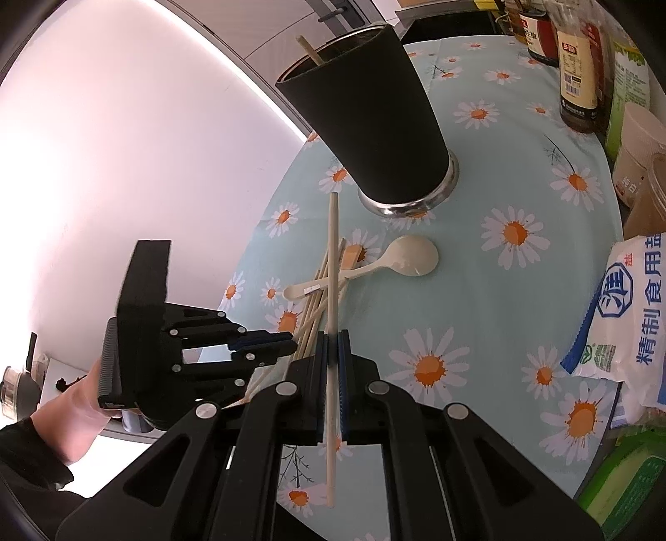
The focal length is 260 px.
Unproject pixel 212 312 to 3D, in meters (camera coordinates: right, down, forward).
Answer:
(-0.114, 0.035, 0.228)

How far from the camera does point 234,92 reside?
1204mm

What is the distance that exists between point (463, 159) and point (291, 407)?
278 millimetres

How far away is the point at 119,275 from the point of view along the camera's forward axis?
3.298ft

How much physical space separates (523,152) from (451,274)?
0.165 metres

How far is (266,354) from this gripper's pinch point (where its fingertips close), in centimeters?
10.2

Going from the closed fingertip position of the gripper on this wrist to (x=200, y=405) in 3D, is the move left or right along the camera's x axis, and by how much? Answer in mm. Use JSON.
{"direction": "left", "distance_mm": 41}

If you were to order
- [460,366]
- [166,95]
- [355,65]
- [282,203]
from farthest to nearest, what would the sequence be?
[166,95] → [282,203] → [460,366] → [355,65]

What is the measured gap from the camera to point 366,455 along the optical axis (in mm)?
170

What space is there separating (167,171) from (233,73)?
2.513ft

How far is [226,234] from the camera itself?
1.456 metres

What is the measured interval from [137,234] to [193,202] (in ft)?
1.218

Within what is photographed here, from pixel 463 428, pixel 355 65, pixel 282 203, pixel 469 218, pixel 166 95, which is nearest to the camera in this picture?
pixel 463 428

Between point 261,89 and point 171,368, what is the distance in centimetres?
172.4

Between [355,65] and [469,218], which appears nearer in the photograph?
[355,65]

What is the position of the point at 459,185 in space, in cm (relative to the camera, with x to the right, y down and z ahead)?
(12.9, -9.0, 22.1)

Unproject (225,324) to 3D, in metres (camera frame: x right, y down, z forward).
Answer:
(-0.097, 0.045, 0.220)

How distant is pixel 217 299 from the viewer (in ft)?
4.933

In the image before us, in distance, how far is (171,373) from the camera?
0.507 feet

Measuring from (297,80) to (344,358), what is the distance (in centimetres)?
17.3

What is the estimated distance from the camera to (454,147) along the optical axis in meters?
0.241

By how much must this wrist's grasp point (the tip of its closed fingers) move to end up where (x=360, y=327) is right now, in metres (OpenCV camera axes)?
(0.026, 0.009, 0.094)

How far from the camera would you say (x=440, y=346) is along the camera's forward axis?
0.584 feet

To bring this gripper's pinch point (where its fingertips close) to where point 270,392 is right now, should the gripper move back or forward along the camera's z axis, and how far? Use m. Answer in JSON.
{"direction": "back", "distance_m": 0.054}

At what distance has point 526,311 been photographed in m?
0.148
